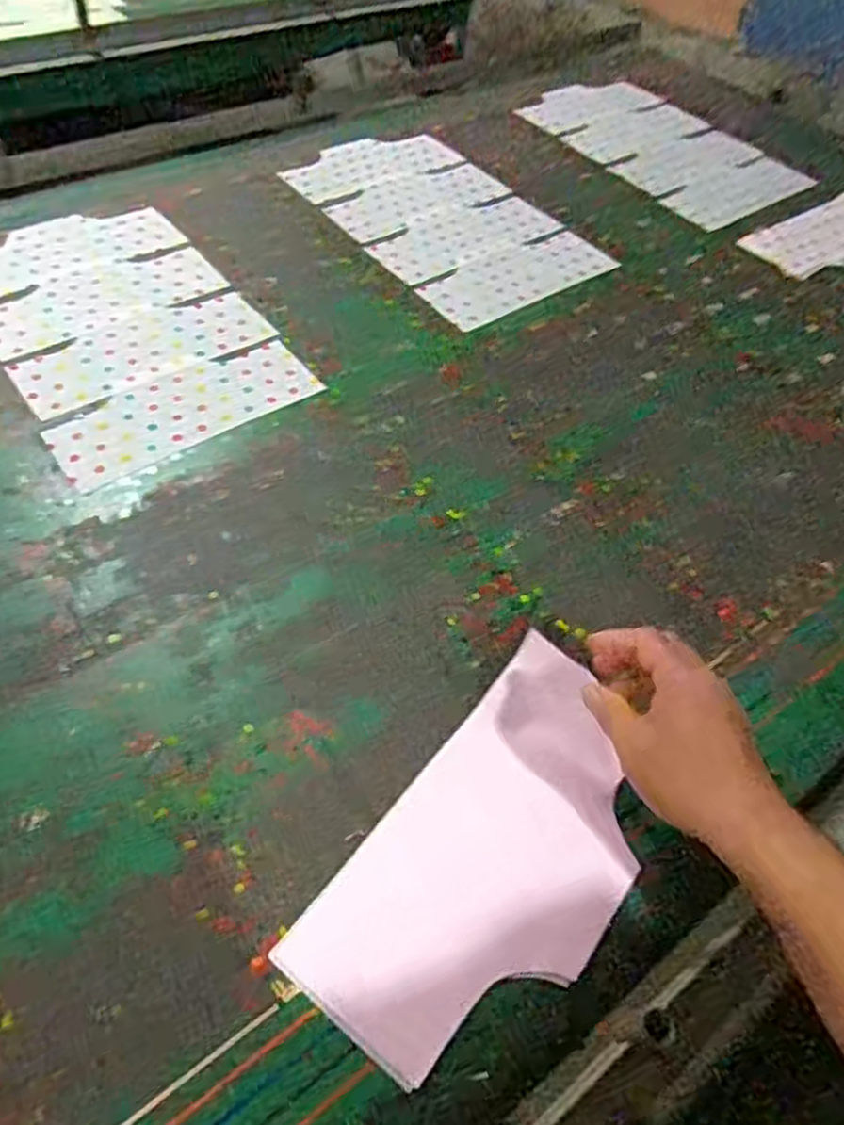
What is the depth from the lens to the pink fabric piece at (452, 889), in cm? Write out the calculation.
Opposite edges: (595, 682), (326, 1018)
Real span across the view ≈ 30.1 cm
Apparent span = √((595 − 326)² + (1018 − 682)²) = 430 px
Focal length ≈ 750 px
Distance = focal length × real span ÷ apparent span = 750 × 30.1 ÷ 430 = 52.5 cm
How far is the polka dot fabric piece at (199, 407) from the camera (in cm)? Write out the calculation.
Opposite edges: (58, 466), (299, 360)
Real span across the view ≈ 28.6 cm
Apparent span = √((299 − 58)² + (466 − 360)²) = 263 px
Distance = focal length × real span ÷ apparent span = 750 × 28.6 ÷ 263 = 81.6 cm
